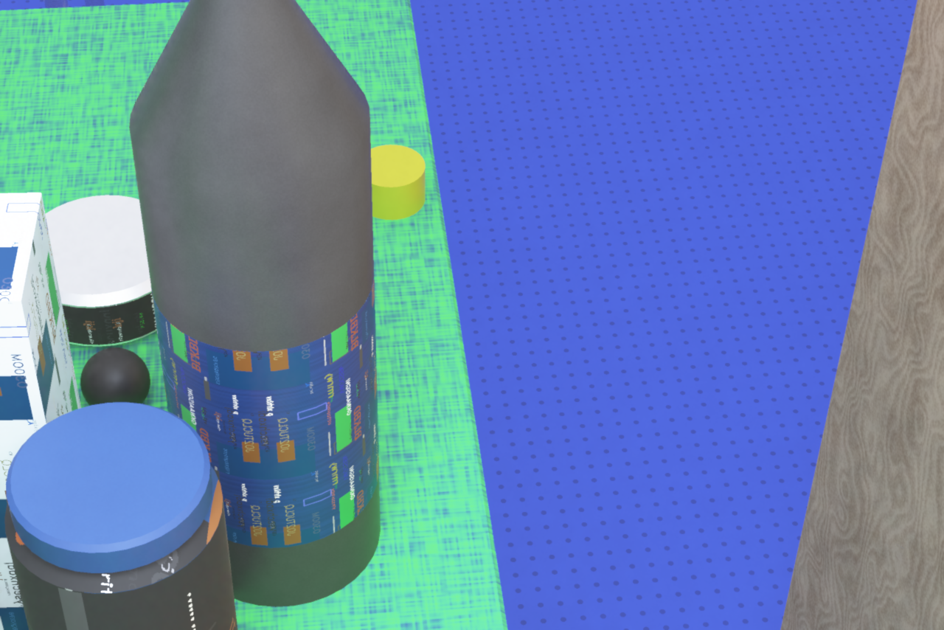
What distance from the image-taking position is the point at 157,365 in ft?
2.956

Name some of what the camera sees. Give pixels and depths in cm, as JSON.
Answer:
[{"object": "ball", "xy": [115, 378], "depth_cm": 85.3}]

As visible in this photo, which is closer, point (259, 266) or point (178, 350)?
point (259, 266)

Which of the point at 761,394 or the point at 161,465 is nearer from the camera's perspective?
the point at 161,465

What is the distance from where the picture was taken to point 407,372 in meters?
0.900

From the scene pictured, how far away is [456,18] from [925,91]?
1653 mm

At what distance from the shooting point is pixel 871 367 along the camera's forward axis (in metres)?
1.362

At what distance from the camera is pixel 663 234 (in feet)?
7.976

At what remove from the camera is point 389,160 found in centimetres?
98.8

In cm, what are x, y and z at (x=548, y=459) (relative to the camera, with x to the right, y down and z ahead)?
(9.0, 17.0, 212.9)

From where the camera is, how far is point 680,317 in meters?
2.313

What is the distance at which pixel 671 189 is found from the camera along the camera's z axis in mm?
2503

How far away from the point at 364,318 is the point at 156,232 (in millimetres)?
92

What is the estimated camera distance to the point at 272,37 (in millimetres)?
624

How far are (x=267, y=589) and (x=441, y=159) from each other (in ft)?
5.870

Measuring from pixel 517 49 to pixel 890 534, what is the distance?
152.8 centimetres

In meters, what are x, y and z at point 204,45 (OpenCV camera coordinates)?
(-0.092, -0.093, 0.624)

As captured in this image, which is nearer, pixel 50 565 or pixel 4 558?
pixel 50 565
